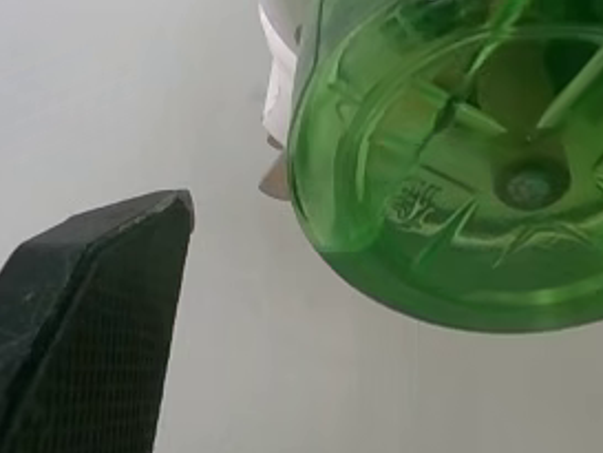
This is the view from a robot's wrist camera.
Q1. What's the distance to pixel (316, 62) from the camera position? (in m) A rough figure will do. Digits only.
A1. 0.08

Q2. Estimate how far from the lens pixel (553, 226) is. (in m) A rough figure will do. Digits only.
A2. 0.09

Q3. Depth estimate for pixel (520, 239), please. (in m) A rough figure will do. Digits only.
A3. 0.09

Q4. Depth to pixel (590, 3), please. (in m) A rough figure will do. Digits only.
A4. 0.07

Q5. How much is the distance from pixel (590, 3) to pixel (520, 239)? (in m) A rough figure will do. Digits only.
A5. 0.03

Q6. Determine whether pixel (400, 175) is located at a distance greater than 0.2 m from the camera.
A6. no

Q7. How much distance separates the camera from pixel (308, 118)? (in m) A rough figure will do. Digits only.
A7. 0.09

